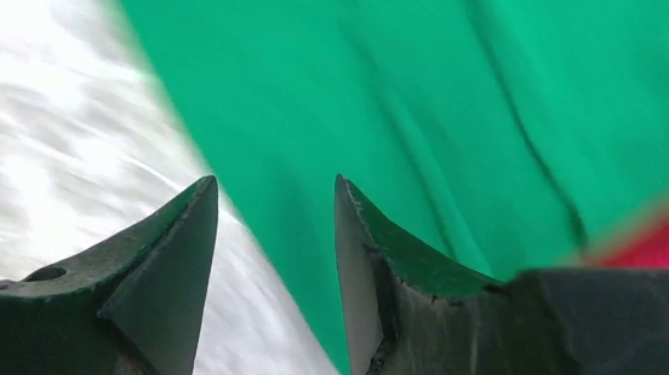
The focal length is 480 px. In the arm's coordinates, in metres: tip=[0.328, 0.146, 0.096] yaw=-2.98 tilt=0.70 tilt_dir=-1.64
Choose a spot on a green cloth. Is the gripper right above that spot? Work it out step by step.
Green cloth: at (422, 21)
Going straight down, the gripper lands at: (249, 136)
Gap right in the image ≈ 0.085 m
Gap up in the image ≈ 0.054 m
Image right, in the arm's axes = (cos(yaw), sin(yaw)) = (cos(-2.98), sin(-2.98)) = (-0.987, -0.161)
Image up, in the arm's axes = (-sin(yaw), cos(yaw)) = (0.161, -0.987)
Move = gap right × image right + gap up × image up = 0.085 × (-0.987, -0.161) + 0.054 × (0.161, -0.987) = (-0.075, -0.067) m
Goal = tip + move = (0.328, 0.146) + (-0.075, -0.067) = (0.253, 0.079) m
Length of the move = √((-0.075)² + (-0.067)²) = 0.101 m
Lined up (within 0.02 m)? 0.101 ≥ 0.02, so no
